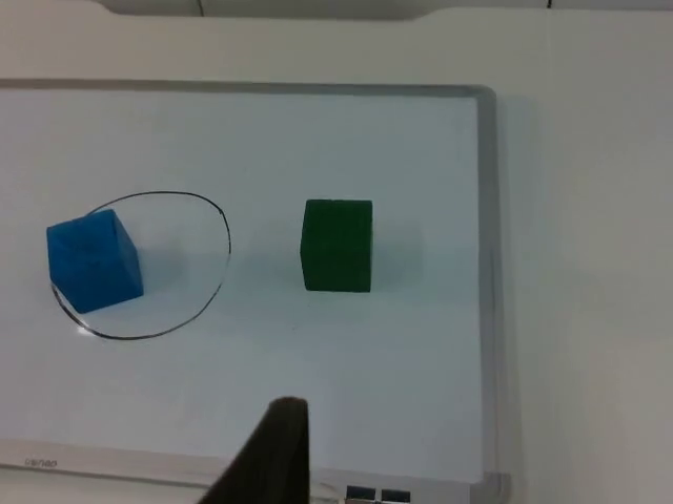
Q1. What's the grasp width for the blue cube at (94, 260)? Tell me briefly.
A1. 6.5 centimetres, roughly.

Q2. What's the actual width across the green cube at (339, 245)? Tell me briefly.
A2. About 4.8 centimetres, judging by the image.

